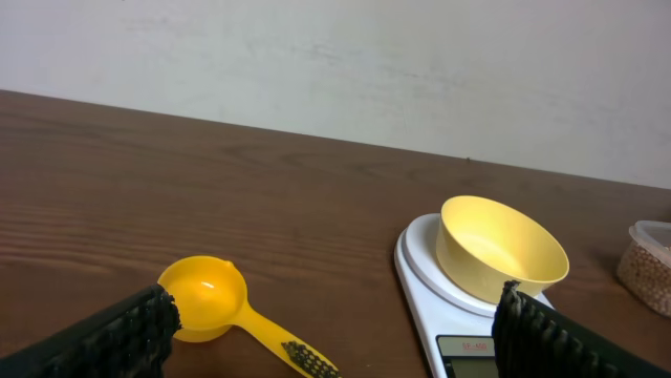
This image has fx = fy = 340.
### Compared with panning right, does panning the camera left carry more or less chance of the scale at pixel (453, 316) blocking the middle of the view?
Less.

### If you ran np.flipud on the photo, which side would the scale at pixel (453, 316) appear on, right or left?
Right.

